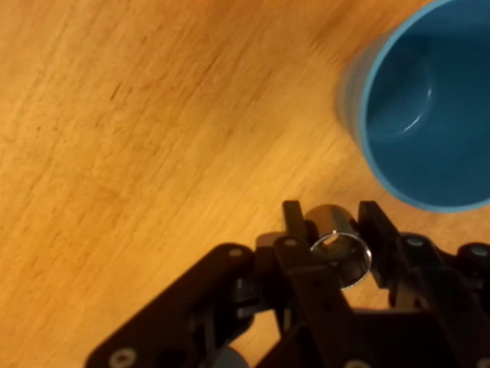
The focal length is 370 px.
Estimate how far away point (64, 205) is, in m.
0.221
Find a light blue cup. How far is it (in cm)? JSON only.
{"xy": [458, 87], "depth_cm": 19.1}
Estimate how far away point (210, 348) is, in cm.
10.0
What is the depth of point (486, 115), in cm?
17.5
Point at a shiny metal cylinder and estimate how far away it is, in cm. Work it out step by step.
Position in the image: (340, 248)
Edge pixels: (317, 206), (357, 283)
Size in pixels = √((357 - 317)² + (283 - 206)²) = 87 px
Physical size ≈ 3.7 cm
Distance from the camera = focal length × physical size / size in pixels = 370 × 3.7 / 87 = 15.7 cm
